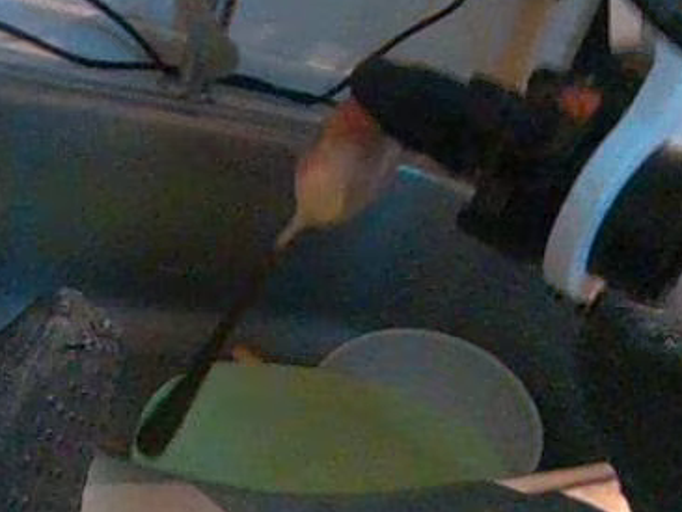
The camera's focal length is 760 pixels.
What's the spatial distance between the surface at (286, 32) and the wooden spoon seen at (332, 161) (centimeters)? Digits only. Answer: 39.3
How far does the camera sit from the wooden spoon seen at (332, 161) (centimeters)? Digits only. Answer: 24.8
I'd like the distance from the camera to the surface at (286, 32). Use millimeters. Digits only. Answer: 609
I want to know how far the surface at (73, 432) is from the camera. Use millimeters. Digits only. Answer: 81
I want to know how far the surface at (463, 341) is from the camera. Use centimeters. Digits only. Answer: 56.7
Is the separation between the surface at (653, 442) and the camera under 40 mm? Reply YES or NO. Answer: NO.
